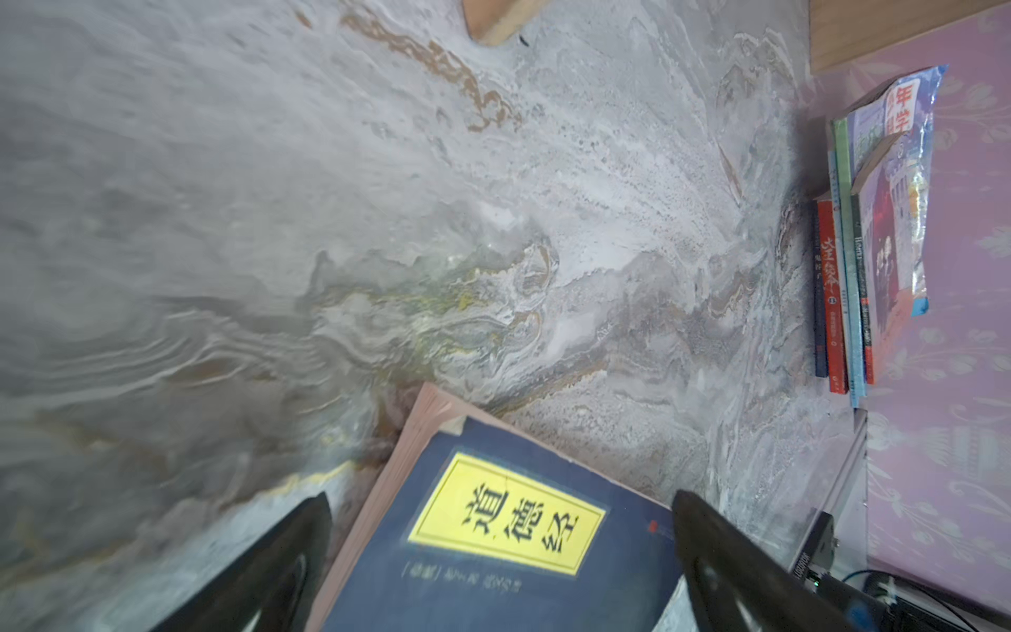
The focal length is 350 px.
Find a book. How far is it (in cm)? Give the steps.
Position in the image: (833, 290)
Opposite edges: (826, 192), (840, 393)
Size in pixels = √((840 − 826)² + (393 − 192)²) = 201 px
Real size ≈ 20.4 cm
Depth = focal length × real size / size in pixels = 350 × 20.4 / 201 = 35.5 cm
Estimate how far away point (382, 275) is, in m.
0.12
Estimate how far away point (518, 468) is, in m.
0.13
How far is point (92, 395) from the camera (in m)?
0.08
